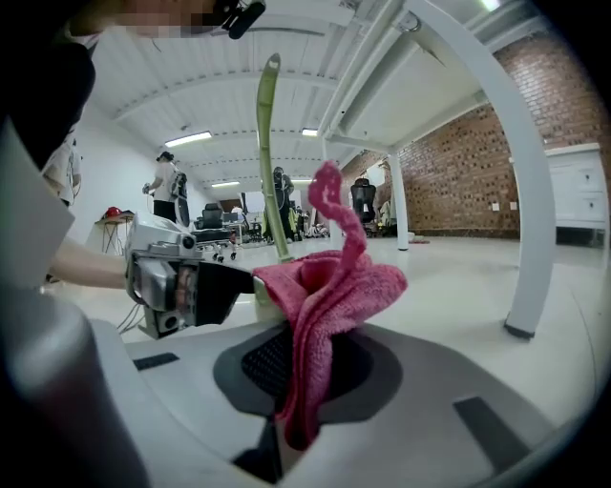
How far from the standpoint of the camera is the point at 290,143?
12.259 feet

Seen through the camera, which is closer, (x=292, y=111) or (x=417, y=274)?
(x=417, y=274)

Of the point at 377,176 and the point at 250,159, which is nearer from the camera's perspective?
the point at 377,176

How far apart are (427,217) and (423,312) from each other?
2611 mm

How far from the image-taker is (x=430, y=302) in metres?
0.228

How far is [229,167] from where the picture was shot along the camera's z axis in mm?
4604

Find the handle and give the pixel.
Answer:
(264, 144)

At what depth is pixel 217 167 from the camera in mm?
4386

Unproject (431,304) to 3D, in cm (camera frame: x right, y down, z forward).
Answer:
(24.1, 12.2, 22.1)

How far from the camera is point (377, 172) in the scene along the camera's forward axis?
248.7 cm

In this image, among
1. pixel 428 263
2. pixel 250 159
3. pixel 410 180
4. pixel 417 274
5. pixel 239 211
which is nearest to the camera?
pixel 417 274

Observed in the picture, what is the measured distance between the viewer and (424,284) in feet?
1.047

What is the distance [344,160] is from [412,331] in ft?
17.822

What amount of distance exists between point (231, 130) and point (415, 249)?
14.236 ft

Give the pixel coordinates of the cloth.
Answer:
(329, 286)

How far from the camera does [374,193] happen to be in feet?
8.299

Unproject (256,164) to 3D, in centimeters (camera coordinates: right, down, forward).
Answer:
(-195.1, -290.5, 473.4)

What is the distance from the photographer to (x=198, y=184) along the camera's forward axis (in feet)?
15.776

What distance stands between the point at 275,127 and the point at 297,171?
276.1 centimetres
